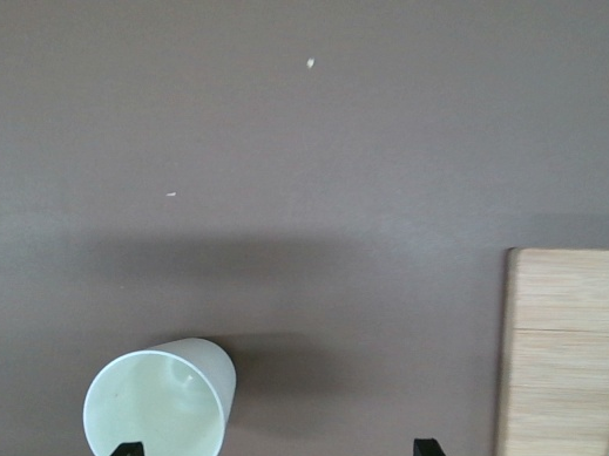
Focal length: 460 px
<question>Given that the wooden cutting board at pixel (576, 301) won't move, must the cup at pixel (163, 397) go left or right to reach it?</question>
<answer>Right.</answer>
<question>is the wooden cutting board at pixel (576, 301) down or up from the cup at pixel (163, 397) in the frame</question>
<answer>Up.</answer>
